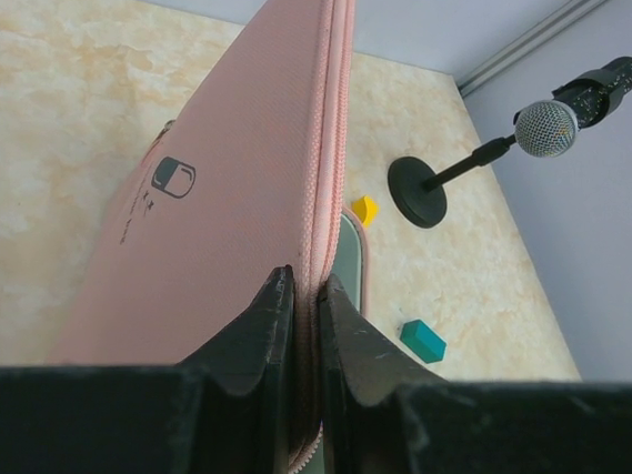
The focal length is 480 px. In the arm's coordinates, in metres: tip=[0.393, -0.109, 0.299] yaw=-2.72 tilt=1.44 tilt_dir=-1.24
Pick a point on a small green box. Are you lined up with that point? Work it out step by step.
Small green box: at (419, 336)
Where the gripper would land if lowered straight down: (304, 285)
Gap right in the image ≈ 0.342 m
Gap up in the image ≈ 0.112 m, ignoring height (the point only appears below the landing spot because of the viewpoint)
Image right, in the arm's axes = (cos(yaw), sin(yaw)) = (cos(-2.72), sin(-2.72)) = (-0.912, -0.409)
Image up, in the arm's axes = (-sin(yaw), cos(yaw)) = (0.409, -0.912)
Move = gap right * image right + gap up * image up = 0.342 * (-0.912, -0.409) + 0.112 * (0.409, -0.912) = (-0.266, -0.242) m
Goal = tip + move = (0.393, -0.109) + (-0.266, -0.242) = (0.127, -0.351) m
Length of the move = sqrt((-0.266)^2 + (-0.242)^2) = 0.360 m
Lined up (within 0.02 m)? 0.360 >= 0.02, so no
